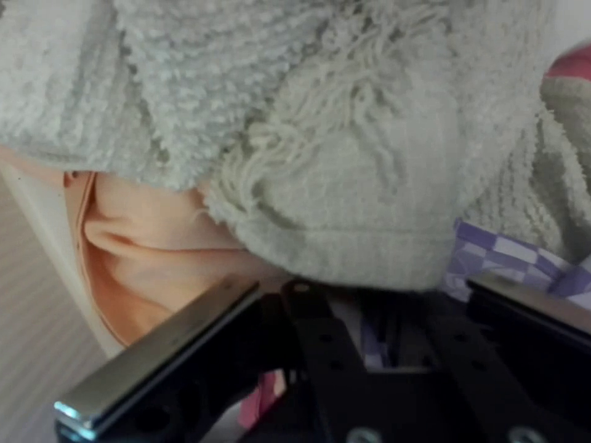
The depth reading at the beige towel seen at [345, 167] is 10.9 centimetres.
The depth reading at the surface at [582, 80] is 17.0 centimetres.
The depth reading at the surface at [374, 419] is 7.3 centimetres.
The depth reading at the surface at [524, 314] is 11.6 centimetres.
